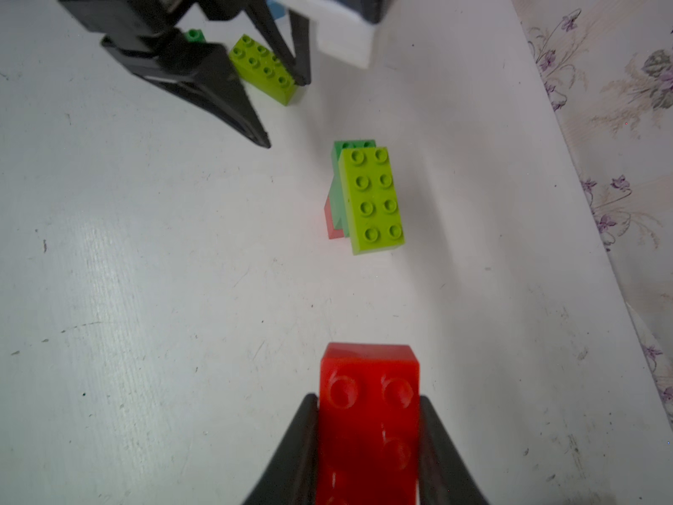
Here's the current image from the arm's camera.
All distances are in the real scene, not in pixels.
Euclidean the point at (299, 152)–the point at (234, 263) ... 12.4 centimetres
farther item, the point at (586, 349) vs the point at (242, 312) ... the point at (586, 349)
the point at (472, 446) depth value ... 28.0 centimetres
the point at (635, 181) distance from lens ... 32.9 centimetres
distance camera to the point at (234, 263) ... 27.5 centimetres
